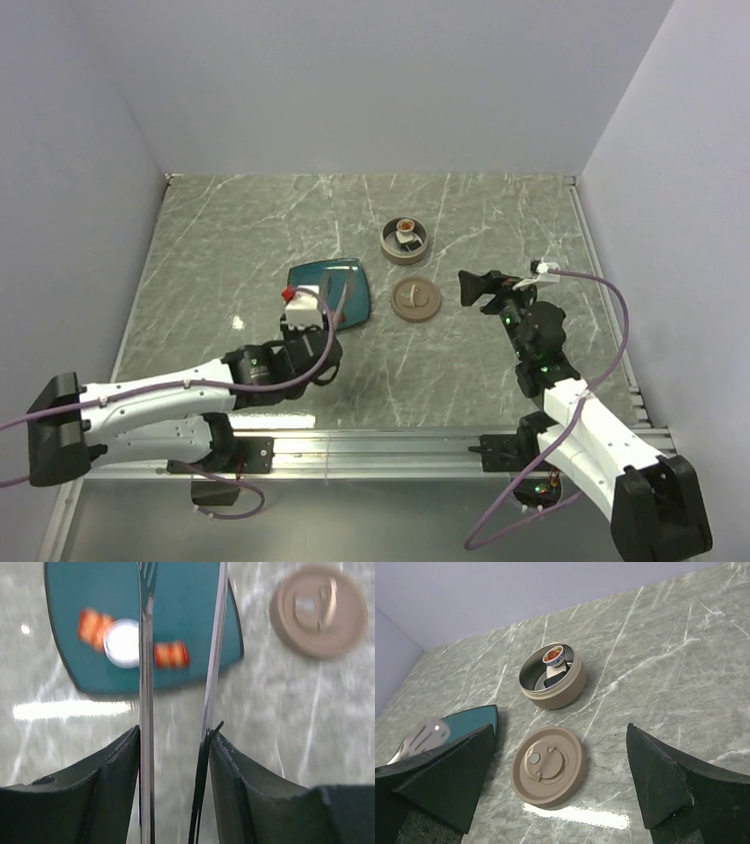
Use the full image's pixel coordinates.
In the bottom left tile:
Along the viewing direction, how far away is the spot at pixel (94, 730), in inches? That's 10.1 in.
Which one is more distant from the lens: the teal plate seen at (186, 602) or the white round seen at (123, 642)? I think the teal plate.
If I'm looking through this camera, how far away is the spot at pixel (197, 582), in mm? Depth: 281 mm.
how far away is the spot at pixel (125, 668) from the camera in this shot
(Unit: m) Roughly 0.253 m.
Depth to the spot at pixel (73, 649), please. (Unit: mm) That's 245 mm.
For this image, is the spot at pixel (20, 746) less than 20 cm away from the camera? no
